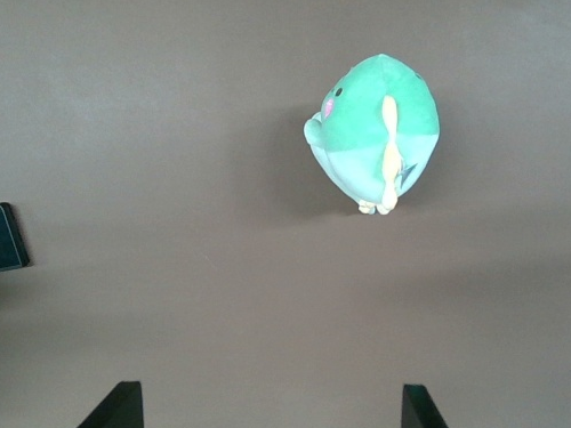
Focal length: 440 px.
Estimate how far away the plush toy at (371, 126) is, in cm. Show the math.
Actual span ≈ 10.9 cm
Edge pixels: (331, 89), (422, 172)
Span in pixels = √((422 − 331)² + (172 − 89)²) = 123 px
Depth = focal length × actual span / span in pixels = 440 × 10.9 / 123 = 39.0 cm
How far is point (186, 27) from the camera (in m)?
0.512
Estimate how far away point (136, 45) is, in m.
0.515
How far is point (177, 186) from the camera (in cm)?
55.1
